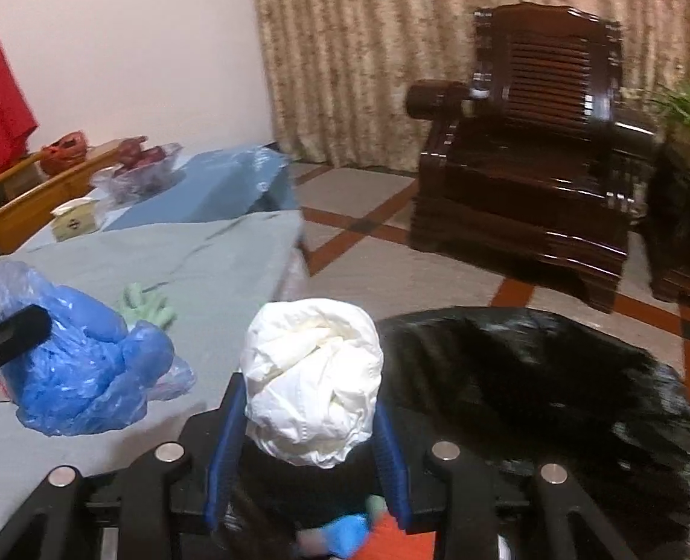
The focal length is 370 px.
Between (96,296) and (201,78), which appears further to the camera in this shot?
(201,78)

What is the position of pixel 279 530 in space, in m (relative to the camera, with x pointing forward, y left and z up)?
(0.200, 0.039, -0.164)

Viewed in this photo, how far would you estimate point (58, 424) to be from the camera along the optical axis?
124 mm

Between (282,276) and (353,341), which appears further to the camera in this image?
(282,276)

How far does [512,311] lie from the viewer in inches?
11.59

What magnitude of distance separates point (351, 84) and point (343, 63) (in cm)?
14.4

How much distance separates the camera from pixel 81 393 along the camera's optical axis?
0.125m

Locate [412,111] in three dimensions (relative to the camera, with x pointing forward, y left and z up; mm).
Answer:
(1168, -239, 573)

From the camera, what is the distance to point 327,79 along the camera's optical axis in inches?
83.75

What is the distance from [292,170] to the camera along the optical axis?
8.099 ft

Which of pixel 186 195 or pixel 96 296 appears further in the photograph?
pixel 186 195

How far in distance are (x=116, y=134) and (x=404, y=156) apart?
5.529 feet

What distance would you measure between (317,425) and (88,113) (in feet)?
6.853

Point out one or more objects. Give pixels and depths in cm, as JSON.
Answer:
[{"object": "white crumpled wad", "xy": [316, 379], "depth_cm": 10.7}, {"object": "open black trash bag", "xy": [548, 358], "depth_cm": 27.2}, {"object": "blue scrap", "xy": [343, 536], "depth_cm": 24.4}]

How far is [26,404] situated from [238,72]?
258.9cm

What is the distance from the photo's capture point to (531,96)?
4.385 feet

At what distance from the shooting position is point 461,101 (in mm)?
1208

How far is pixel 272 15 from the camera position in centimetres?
206.1
